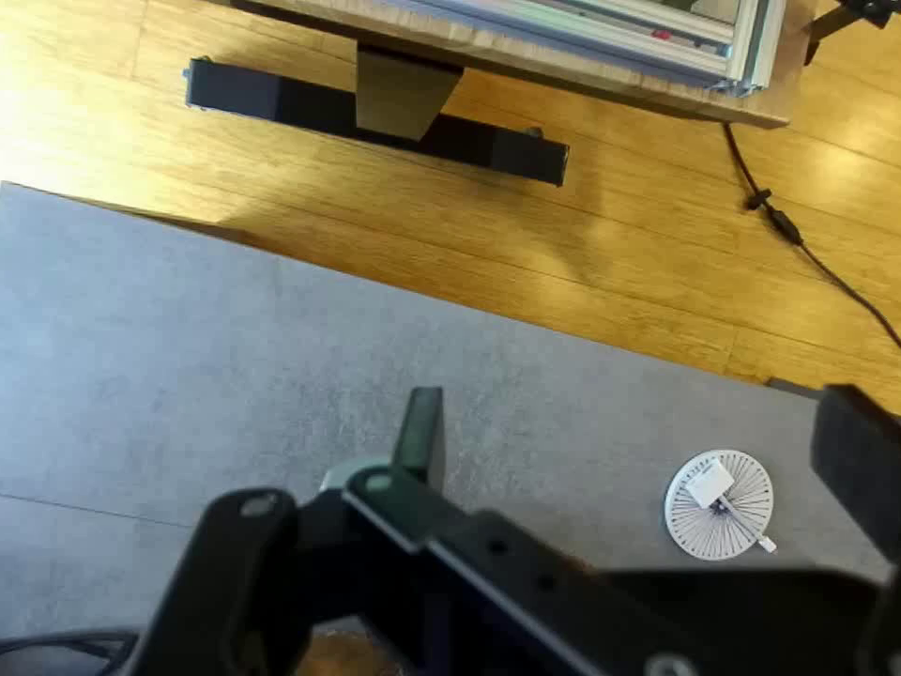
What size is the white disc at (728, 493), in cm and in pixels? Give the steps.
True size ≈ 10.5 cm
Edges: (678, 544), (760, 462)
Size in pixels = √((760 − 678)² + (544 − 462)²) = 116 px
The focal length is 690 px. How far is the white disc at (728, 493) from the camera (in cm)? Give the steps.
Depth = focal length × true size / size in pixels = 690 × 10.5 / 116 = 62.5 cm
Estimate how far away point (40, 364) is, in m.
0.50
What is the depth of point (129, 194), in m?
1.23
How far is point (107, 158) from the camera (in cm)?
121.2
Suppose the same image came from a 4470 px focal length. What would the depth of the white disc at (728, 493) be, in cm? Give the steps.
Depth = focal length × true size / size in pixels = 4470 × 10.5 / 116 = 404.6 cm
